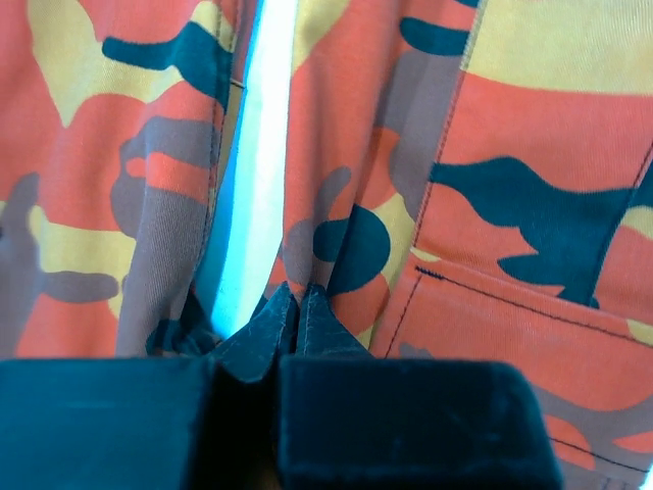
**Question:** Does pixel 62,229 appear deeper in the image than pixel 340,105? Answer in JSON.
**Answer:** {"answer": true}

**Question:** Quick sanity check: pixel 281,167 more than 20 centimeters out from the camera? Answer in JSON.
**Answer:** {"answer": false}

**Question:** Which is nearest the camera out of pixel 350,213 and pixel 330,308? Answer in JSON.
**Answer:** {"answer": "pixel 330,308"}

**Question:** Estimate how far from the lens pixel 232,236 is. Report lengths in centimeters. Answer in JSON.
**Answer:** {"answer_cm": 17.3}

